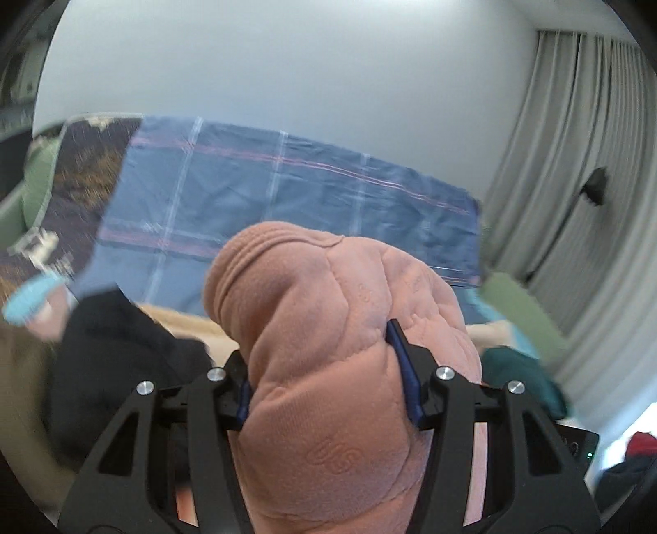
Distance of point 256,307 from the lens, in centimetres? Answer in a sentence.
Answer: From the lens, point 256,307 is about 9.0 centimetres away.
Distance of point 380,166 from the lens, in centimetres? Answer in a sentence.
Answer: From the lens, point 380,166 is about 91.6 centimetres away.
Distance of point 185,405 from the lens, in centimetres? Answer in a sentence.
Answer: From the lens, point 185,405 is about 6.4 centimetres away.
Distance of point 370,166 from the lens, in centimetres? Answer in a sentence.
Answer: From the lens, point 370,166 is about 90.2 centimetres away.
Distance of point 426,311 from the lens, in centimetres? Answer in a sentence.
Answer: From the lens, point 426,311 is about 12.0 centimetres away.
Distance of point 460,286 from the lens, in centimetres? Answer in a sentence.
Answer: From the lens, point 460,286 is about 99.4 centimetres away.
